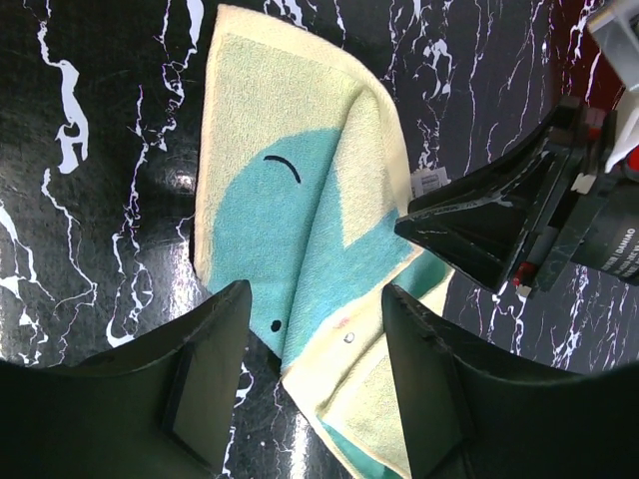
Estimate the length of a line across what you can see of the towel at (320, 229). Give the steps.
True size ≈ 25.6 cm
Endpoints: (305, 416), (336, 48)
Size in pixels = √((336 − 305)² + (416 − 48)²) = 369 px
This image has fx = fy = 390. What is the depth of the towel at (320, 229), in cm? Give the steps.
Distance from the camera = focal length × true size ÷ size in pixels = 390 × 25.6 ÷ 369 = 27.1 cm
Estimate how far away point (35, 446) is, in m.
0.043
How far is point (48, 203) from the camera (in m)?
0.190
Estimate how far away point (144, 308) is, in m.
0.225
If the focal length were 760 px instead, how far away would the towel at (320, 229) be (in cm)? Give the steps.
Distance from the camera = focal length × true size ÷ size in pixels = 760 × 25.6 ÷ 369 = 52.7 cm
